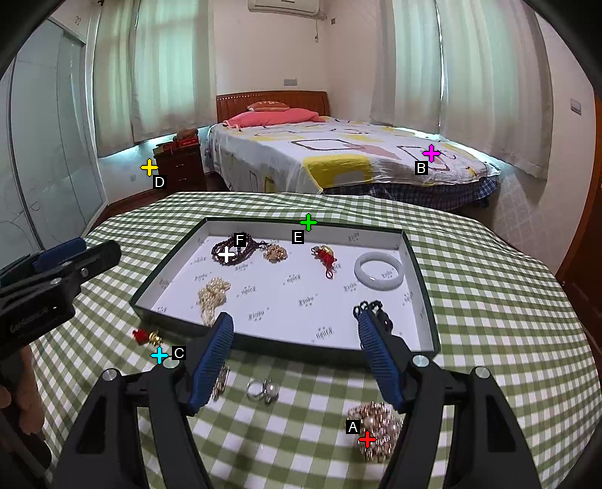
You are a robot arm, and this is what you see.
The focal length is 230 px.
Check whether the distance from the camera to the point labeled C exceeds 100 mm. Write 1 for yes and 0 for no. 1
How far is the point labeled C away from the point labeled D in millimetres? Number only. 2511
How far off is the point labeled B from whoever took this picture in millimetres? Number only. 902
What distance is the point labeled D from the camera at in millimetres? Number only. 1978
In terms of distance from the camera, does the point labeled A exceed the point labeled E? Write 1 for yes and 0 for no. 0
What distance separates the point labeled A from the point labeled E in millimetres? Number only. 292
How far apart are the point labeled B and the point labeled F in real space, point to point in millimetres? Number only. 1088
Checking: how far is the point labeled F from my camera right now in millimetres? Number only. 339
